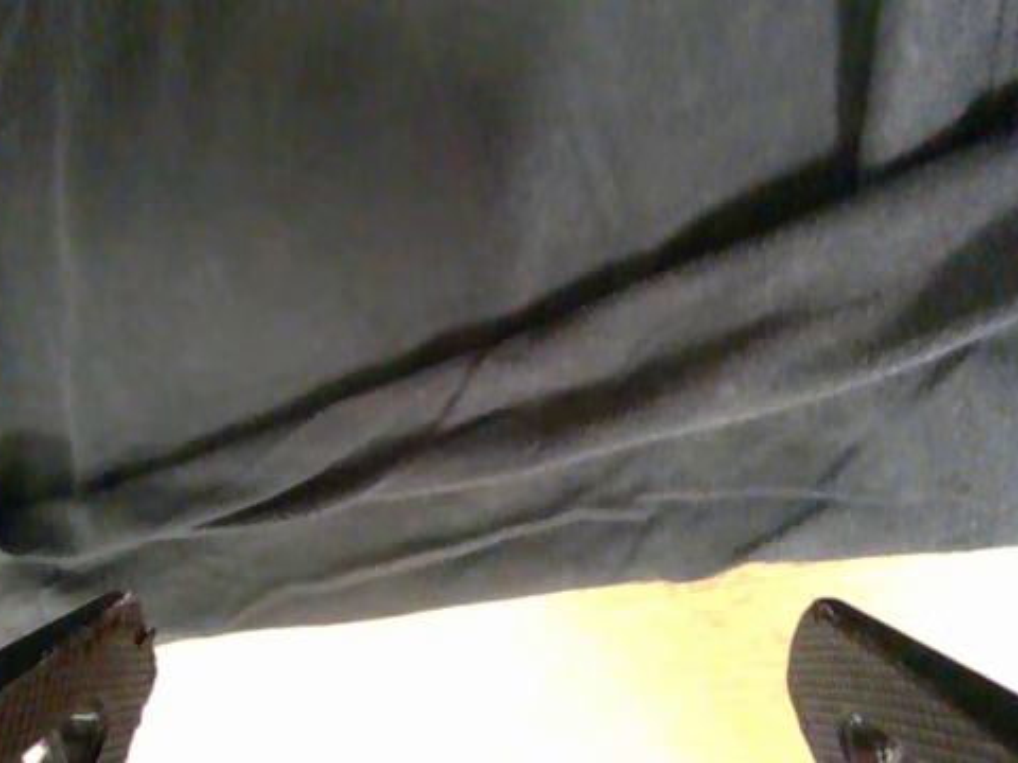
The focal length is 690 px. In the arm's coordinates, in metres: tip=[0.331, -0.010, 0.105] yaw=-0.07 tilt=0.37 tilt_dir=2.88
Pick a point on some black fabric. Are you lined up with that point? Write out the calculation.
Black fabric: at (346, 310)
Going straight down, the gripper lands at: (616, 370)
Gap right in the picture ≈ -0.088 m
Gap up in the picture ≈ 0.008 m
Picture right, in the arm's axes = (cos(yaw), sin(yaw)) = (cos(-0.07), sin(-0.07)) = (0.998, -0.070)
Picture up, in the arm's axes = (-sin(yaw), cos(yaw)) = (0.070, 0.998)
Move = gap right × picture right + gap up × picture up = -0.088 × (0.998, -0.070) + 0.008 × (0.070, 0.998) = (-0.087, 0.014) m
New position = tip + move = (0.331, -0.010) + (-0.087, 0.014) = (0.244, 0.004) m
Distance to move = √((-0.087)² + 0.014²) = 0.088 m
Lined up (within 0.02 m)? 0.088 ≥ 0.02, so no
